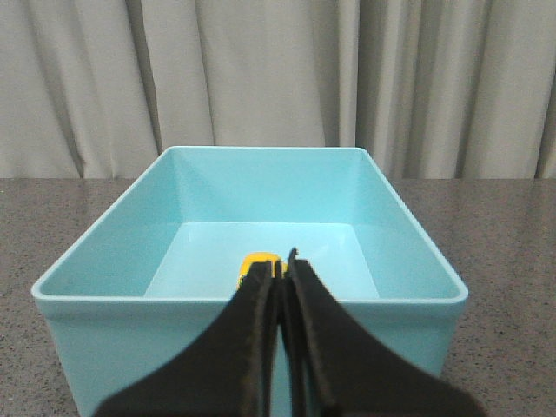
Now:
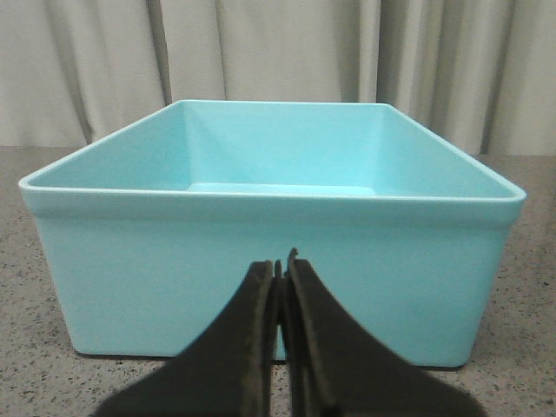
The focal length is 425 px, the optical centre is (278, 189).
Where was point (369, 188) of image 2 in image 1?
[348, 224]
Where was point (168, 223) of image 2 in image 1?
[163, 323]
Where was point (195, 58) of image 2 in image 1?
[182, 94]
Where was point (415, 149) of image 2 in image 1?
[387, 206]
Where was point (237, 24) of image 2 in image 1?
[222, 60]
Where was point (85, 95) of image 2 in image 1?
[75, 128]
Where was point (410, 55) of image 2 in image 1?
[388, 87]
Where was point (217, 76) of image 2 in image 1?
[204, 110]
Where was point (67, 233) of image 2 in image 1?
[74, 332]
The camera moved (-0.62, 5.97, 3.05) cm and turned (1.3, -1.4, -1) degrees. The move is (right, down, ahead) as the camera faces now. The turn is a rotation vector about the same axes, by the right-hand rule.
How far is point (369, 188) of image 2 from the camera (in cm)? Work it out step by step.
Match in image 1: (348, 224)
Lens distortion: small
Corrected for the turn = (348, 224) rotated by (-1.3, 1.4, 1) degrees = (358, 235)
Parallax in y = 235 - 188 = 47 px
Pixels from centre = 235 - 189 = 46 px
Depth = (focal length * move down - pixels from centre * move ahead) / parallax = (425 * 5.97 - 46 * 3.05) / 47 = (2537.25 - 140.3) / 47 = 2396.95 / 47 = 51.0 cm
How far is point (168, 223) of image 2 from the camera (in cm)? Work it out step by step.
Match in image 1: (163, 323)
Lens distortion: small
Corrected for the turn = (163, 323) rotated by (-1.3, 1.4, 1) degrees = (171, 331)
Parallax in y = 331 - 223 = 108 px
Pixels from centre = 331 - 189 = 142 px
Depth = (focal length * move down - pixels from centre * move ahead) / parallax = (425 * 5.97 - 142 * 3.05) / 108 = (2537.25 - 433.1) / 108 = 2104.15 / 108 = 19.5 cm
